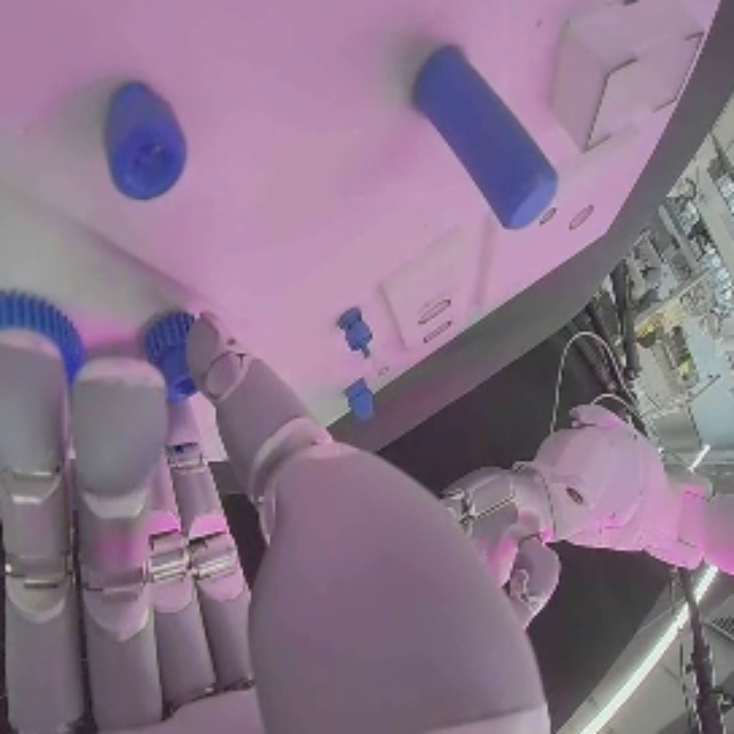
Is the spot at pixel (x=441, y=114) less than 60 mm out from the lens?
no
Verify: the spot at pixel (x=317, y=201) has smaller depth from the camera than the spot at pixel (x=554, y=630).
yes
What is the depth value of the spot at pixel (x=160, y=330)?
roughly 113 mm
